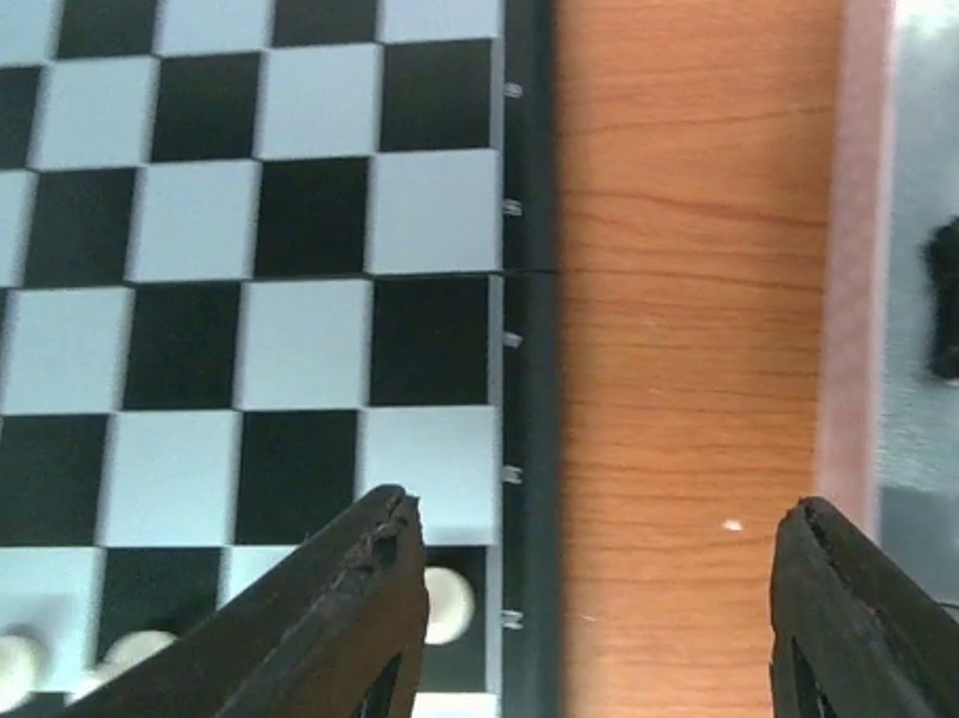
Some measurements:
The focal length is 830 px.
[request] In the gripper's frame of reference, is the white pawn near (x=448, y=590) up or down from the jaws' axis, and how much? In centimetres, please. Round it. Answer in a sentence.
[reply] In the gripper's frame, the vertical correction needed to align with the white pawn near (x=448, y=590) is 8 centimetres down.
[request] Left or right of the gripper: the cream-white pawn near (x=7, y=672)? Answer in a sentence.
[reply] In the photo, the cream-white pawn near (x=7, y=672) is found to the left of the gripper.
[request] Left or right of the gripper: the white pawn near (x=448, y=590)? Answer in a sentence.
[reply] In the photo, the white pawn near (x=448, y=590) is found to the left of the gripper.
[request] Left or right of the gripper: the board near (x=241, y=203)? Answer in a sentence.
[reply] In the photo, the board near (x=241, y=203) is found to the left of the gripper.
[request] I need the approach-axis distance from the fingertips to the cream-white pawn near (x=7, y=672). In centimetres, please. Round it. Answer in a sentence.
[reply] In the pointing direction, the distance still to close between the jaws and the cream-white pawn near (x=7, y=672) is 5 centimetres.
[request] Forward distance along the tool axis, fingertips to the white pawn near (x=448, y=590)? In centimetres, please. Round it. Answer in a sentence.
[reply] Measured along the approach axis, the fingertips are short of the white pawn near (x=448, y=590) by 6 centimetres.
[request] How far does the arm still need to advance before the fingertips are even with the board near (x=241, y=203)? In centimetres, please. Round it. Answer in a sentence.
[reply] The along-axis distance from the fingertips to the board near (x=241, y=203) works out to 12 centimetres.
